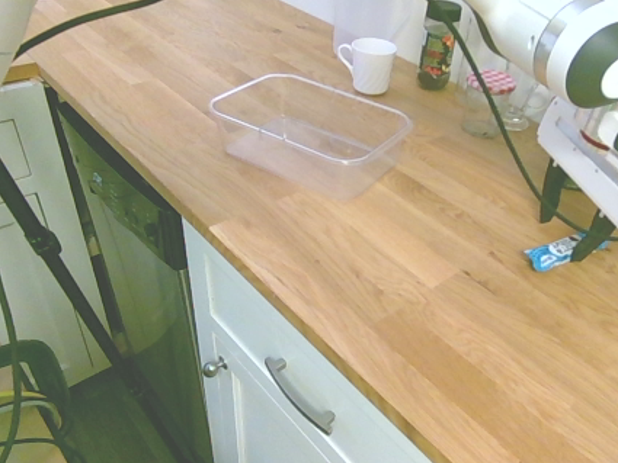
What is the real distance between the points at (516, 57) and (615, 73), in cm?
10.2
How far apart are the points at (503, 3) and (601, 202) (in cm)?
24.7
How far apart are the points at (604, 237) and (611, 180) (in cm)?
8.1
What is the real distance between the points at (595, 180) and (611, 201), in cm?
3.3
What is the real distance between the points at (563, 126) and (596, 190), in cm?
9.7
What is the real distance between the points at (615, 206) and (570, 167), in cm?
8.6
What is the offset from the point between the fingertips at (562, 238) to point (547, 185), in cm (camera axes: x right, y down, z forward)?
-1.9, -7.1, 0.0
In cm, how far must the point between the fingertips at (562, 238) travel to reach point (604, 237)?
7.8
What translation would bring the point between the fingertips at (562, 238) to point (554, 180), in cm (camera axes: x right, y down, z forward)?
-1.5, -7.5, -1.6
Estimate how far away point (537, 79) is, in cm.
55.2
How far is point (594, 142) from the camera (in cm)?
62.5
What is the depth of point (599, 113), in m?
0.593
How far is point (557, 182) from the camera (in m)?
0.729
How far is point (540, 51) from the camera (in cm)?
52.4
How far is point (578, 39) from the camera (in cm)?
49.0
